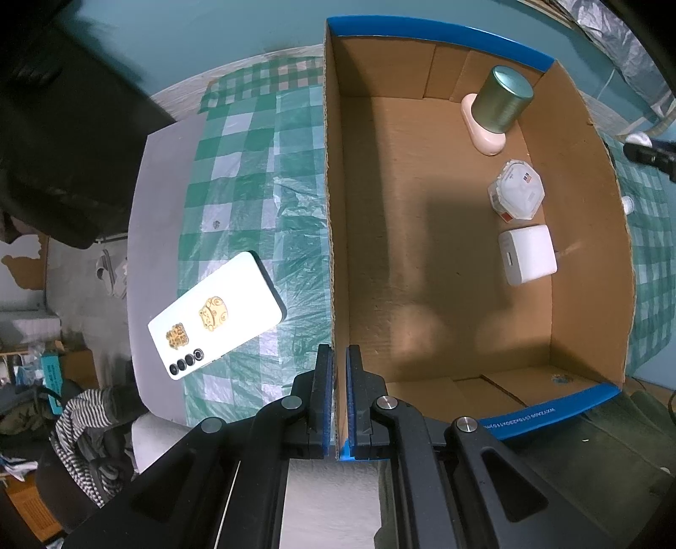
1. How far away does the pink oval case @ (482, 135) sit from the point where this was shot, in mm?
Depth: 192 millimeters.
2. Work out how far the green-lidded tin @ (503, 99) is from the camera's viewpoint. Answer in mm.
It's about 139 millimeters away.
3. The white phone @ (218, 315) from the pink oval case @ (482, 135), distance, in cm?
It comes to 31 centimeters.
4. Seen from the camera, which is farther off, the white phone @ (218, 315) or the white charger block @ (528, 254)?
Probably the white phone.
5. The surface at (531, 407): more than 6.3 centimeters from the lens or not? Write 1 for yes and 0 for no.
1
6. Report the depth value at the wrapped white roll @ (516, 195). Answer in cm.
Estimated at 19 centimeters.
